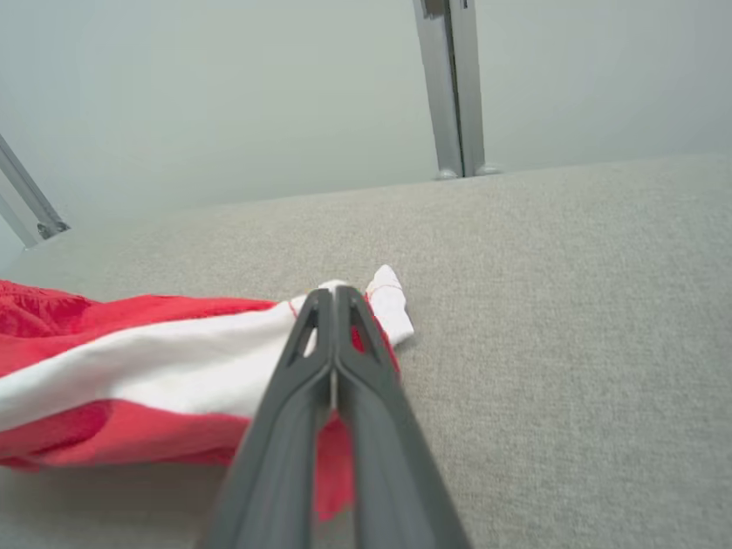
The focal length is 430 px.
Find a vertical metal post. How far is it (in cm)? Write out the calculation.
Location: (448, 66)
Endpoints: (424, 66), (478, 61)
Span in pixels = sqrt((478 - 424)^2 + (66 - 61)^2) = 54 px
Actual span: about 7.4 cm
Distance from the camera = focal length * actual span / span in pixels = 430 * 7.4 / 54 = 58.9 cm
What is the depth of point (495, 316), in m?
0.247
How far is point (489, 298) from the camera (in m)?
0.260
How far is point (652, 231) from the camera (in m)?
0.269
